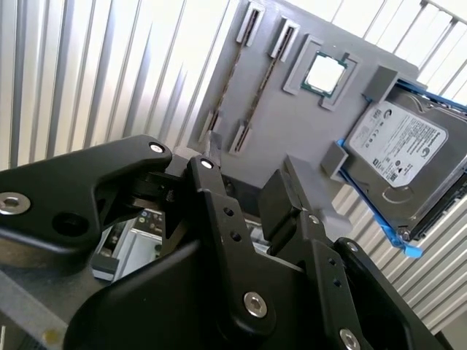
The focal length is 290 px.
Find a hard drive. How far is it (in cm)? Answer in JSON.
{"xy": [397, 145], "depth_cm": 26.0}
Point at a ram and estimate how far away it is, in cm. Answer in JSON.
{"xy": [227, 83], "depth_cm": 30.7}
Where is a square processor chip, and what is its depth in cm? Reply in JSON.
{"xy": [324, 72], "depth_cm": 29.4}
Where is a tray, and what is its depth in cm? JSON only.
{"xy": [284, 138], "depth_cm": 34.0}
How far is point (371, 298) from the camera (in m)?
0.096
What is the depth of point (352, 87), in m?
0.313
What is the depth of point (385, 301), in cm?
9.1
